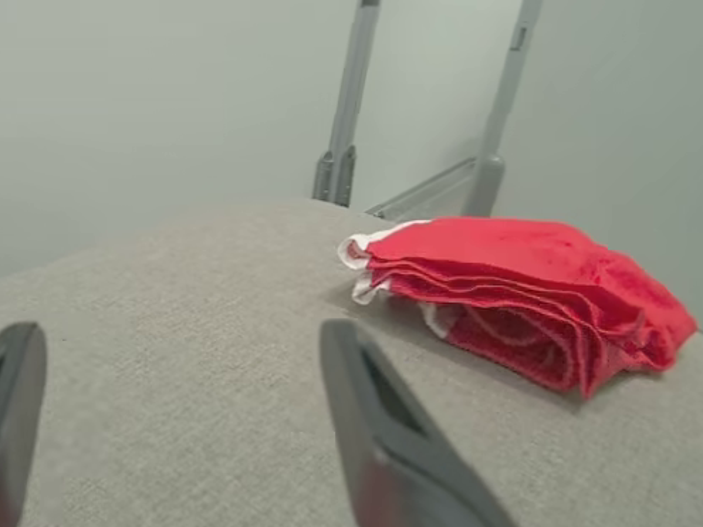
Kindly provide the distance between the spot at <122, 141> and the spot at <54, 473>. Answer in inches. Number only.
25.7
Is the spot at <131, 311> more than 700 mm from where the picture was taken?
no
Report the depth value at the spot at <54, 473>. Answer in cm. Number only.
24.7
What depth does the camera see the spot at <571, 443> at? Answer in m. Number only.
0.349
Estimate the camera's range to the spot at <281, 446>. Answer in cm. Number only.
29.2
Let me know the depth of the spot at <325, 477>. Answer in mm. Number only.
279
